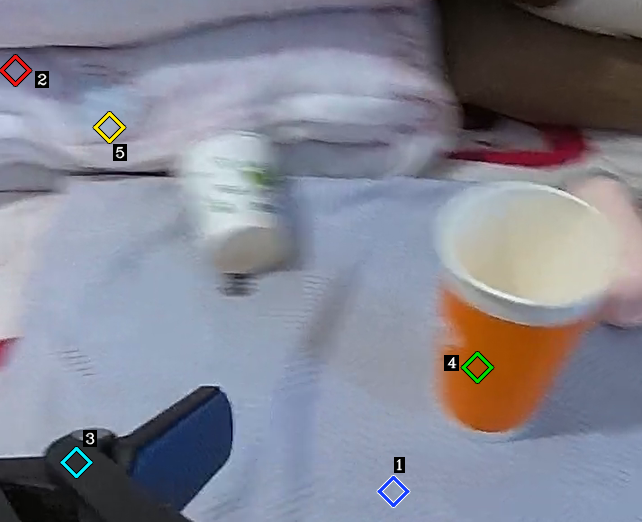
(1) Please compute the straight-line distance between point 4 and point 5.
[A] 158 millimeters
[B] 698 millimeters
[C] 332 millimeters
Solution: C
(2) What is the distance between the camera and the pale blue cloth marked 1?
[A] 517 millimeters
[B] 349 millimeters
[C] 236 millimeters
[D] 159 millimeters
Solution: B
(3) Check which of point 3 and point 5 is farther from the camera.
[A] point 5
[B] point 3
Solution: A
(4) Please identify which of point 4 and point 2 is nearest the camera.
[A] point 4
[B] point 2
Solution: A
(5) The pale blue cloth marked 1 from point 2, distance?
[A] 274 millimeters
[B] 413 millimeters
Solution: B
